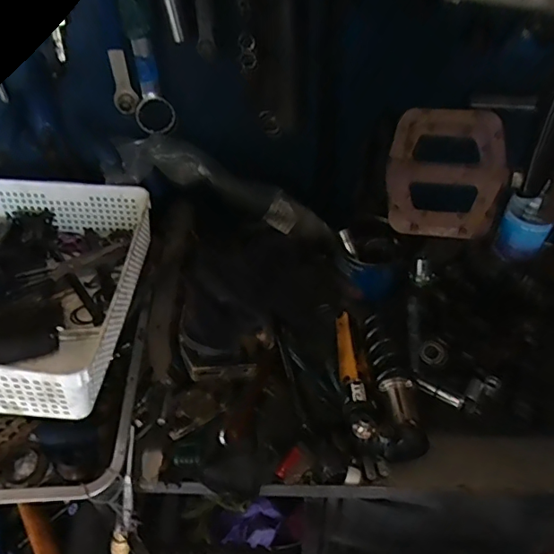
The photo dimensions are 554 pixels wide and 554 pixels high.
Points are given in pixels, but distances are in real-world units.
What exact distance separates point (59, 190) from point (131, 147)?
12.1 centimetres

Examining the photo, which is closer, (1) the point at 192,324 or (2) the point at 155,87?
(1) the point at 192,324

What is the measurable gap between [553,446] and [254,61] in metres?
0.588

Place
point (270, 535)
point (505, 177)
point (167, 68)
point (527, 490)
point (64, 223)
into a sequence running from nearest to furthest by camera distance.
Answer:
1. point (505, 177)
2. point (527, 490)
3. point (167, 68)
4. point (64, 223)
5. point (270, 535)

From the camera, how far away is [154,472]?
0.565 m

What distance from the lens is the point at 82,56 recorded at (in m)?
0.635

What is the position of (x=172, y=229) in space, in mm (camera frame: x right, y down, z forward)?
(-144, -66, 694)

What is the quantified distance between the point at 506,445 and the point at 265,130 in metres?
0.503

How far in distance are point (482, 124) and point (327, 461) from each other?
15.16 inches

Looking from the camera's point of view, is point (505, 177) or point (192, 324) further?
point (192, 324)

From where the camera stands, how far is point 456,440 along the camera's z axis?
0.606m

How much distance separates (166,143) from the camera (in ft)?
2.256

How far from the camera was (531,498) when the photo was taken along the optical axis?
1.896 feet

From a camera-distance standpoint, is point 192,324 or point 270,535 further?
point 270,535

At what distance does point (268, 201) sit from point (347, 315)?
0.690ft

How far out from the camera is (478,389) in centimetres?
65.4

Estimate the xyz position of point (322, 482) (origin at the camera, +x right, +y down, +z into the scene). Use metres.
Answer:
(0.050, 0.228, 0.560)

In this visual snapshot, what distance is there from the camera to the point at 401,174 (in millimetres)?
443

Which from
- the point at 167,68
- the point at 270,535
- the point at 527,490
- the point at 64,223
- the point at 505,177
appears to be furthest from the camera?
the point at 270,535

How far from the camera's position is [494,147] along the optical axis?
43.0cm

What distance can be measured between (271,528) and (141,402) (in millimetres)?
578

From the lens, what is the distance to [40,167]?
2.274ft

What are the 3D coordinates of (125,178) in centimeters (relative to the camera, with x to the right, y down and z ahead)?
(-21.1, -13.7, 70.0)
